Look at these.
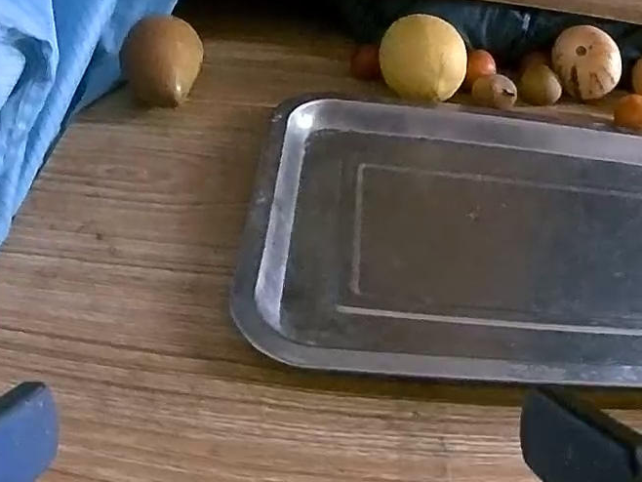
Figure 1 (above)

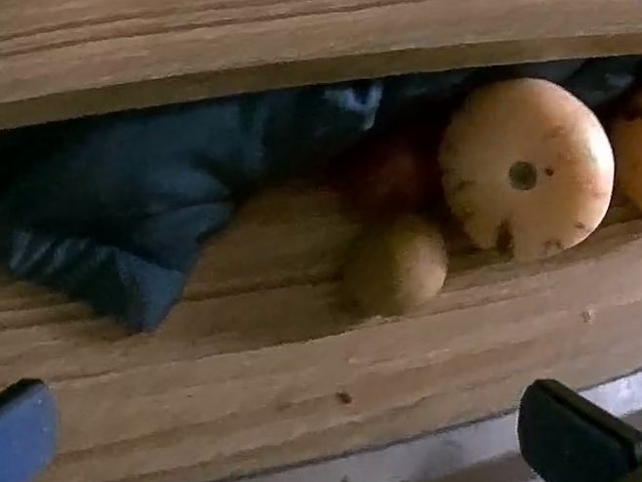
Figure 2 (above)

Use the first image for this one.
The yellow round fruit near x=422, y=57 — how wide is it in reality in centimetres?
I'd put it at 5.6 centimetres.
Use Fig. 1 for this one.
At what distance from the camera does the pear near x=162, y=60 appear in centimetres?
The depth is 41.4 centimetres.
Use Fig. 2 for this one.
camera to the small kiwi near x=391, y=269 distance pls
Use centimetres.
Approximately 18.7 centimetres.
